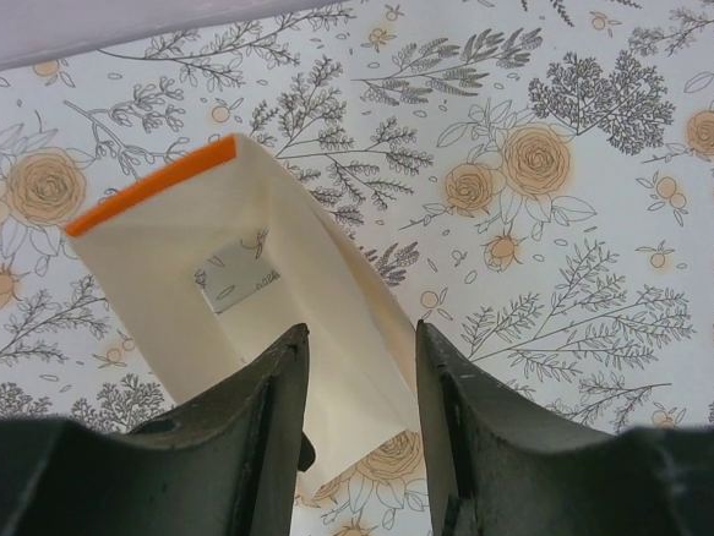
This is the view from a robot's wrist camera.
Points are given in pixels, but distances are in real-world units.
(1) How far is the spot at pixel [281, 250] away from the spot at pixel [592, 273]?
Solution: 6.7 inches
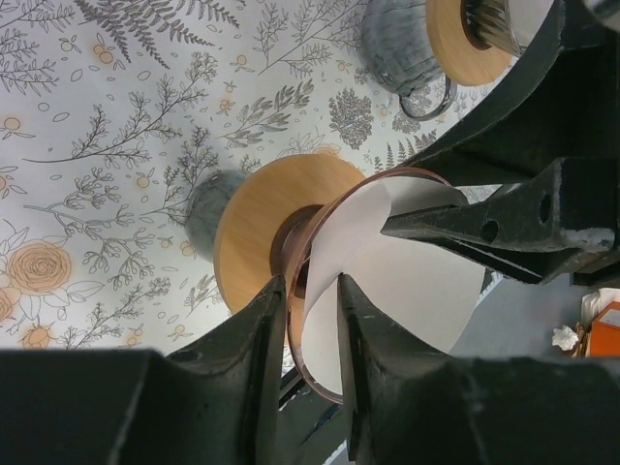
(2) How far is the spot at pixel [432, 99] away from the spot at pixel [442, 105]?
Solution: 3.8 inches
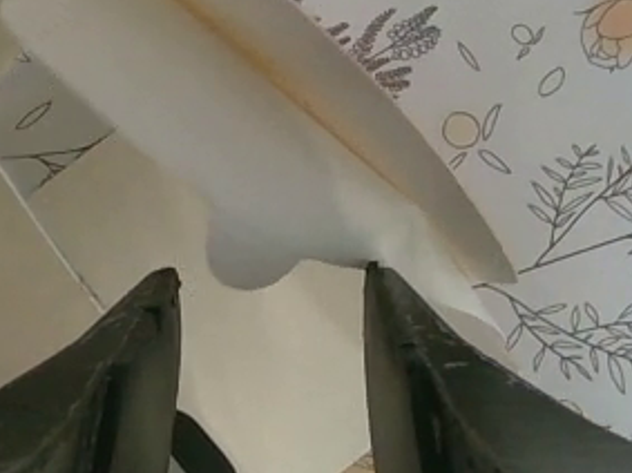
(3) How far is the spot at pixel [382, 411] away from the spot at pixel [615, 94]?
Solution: 5.1 inches
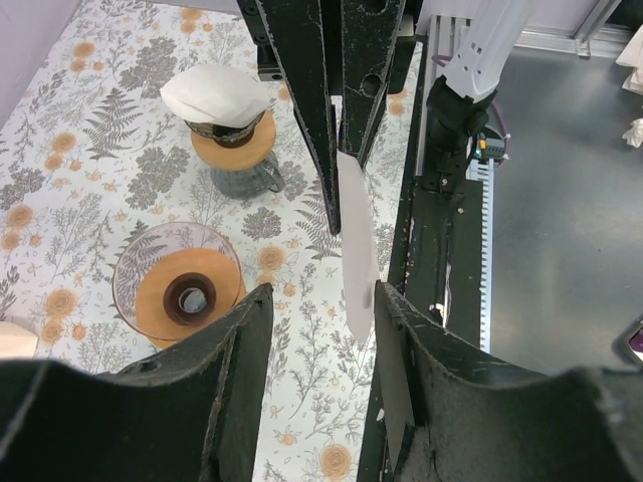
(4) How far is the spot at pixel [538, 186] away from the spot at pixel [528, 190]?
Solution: 0.7 inches
